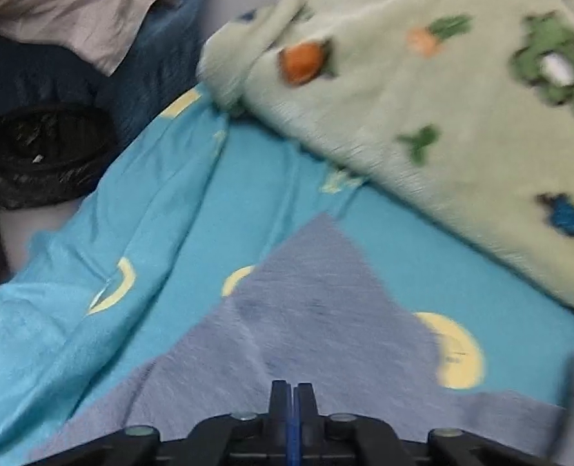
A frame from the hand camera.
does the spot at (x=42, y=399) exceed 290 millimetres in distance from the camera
no
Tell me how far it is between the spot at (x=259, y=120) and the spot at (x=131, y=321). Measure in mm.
298 millimetres
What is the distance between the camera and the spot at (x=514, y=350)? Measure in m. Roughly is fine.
0.34 metres
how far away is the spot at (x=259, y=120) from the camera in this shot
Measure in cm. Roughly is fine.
51 centimetres
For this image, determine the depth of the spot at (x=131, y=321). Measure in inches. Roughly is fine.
11 inches
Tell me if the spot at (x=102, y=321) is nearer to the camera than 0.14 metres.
no
